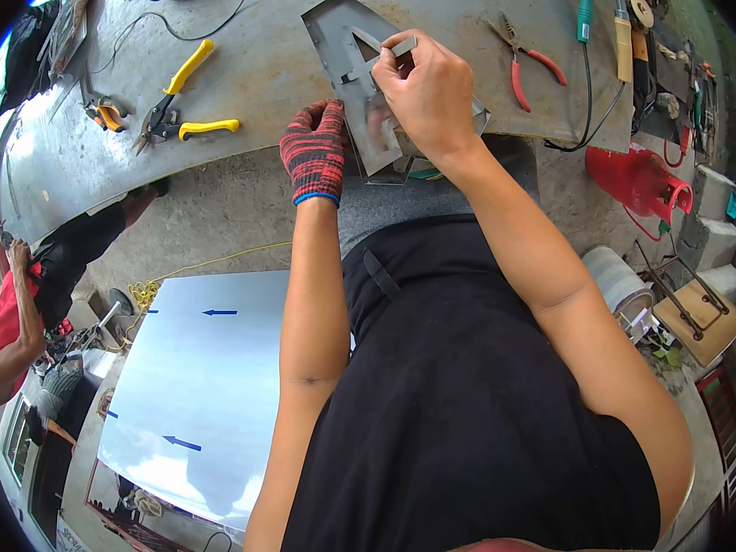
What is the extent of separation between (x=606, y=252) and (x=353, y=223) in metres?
1.67

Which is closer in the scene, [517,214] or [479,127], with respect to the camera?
[517,214]

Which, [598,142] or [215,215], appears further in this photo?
[215,215]

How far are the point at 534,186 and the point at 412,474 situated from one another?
1.712 feet

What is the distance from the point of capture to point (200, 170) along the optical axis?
1.11m

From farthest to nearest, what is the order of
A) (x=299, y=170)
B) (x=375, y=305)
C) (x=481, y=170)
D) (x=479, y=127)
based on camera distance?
(x=375, y=305) > (x=479, y=127) > (x=299, y=170) > (x=481, y=170)

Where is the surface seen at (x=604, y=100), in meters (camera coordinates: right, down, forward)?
(0.398, -0.296, 0.277)

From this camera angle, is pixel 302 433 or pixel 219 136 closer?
pixel 302 433

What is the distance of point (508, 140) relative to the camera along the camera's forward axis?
455mm

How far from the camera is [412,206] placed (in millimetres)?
476

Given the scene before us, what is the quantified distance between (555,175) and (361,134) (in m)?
1.17

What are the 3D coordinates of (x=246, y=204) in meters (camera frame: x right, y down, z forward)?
(-0.576, -0.336, 1.218)

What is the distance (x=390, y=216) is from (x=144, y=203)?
1211mm

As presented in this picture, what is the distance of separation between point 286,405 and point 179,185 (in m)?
1.37

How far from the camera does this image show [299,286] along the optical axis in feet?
1.05

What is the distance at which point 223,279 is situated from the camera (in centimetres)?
138.4

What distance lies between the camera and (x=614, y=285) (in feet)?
3.43

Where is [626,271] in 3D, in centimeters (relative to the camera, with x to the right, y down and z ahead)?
(148.4, -2.4, 111.1)

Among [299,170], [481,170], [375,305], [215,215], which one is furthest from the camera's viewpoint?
[215,215]

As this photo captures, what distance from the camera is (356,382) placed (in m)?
0.28

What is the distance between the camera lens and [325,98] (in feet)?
1.07

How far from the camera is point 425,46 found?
176 millimetres

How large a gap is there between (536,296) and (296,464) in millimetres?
312
